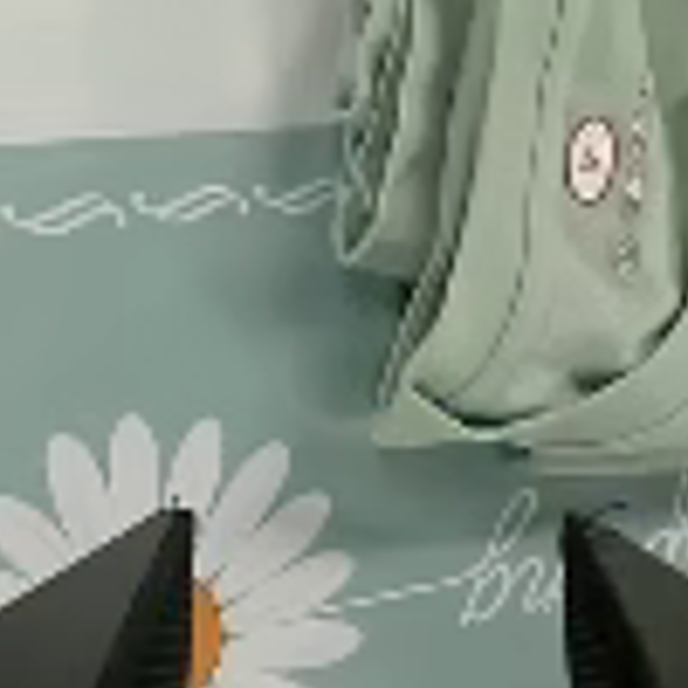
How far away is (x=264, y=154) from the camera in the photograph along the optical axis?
17.29 inches

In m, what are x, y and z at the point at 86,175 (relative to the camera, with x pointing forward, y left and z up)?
(0.417, 0.065, 0.042)

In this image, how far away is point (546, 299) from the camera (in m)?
0.43

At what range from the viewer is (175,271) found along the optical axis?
0.43 metres

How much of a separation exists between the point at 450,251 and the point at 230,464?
0.266ft

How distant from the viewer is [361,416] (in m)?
0.46

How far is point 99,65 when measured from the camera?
41.7 cm

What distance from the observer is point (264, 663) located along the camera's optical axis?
0.45 m

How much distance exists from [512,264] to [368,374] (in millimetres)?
58

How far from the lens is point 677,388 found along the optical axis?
0.46m

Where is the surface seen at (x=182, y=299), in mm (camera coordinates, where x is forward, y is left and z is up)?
(431, 42, 12)

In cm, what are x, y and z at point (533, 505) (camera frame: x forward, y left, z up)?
(48.5, -5.6, -4.8)

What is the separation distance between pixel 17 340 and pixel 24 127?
0.05 meters

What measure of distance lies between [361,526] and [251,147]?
109 mm

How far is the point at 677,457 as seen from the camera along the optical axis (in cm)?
50.4

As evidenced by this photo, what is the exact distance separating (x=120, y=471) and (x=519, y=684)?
142 mm

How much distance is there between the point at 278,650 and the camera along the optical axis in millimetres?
449

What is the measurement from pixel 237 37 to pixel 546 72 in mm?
81
